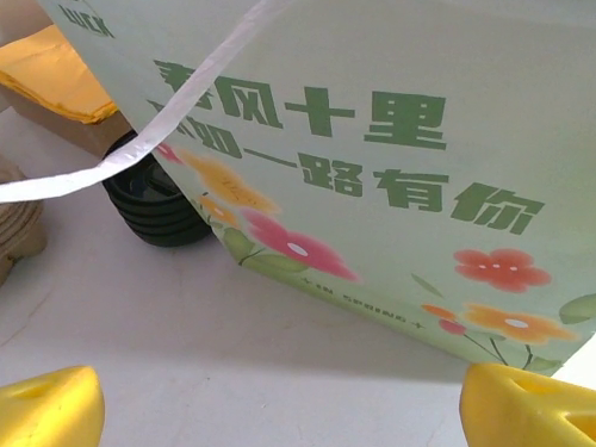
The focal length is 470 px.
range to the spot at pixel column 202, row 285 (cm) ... 34
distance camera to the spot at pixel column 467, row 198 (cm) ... 14
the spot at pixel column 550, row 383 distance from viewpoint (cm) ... 8
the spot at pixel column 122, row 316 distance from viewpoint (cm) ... 34
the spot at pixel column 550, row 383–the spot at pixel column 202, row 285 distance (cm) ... 29
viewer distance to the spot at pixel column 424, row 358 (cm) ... 29
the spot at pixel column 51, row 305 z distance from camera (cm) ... 35
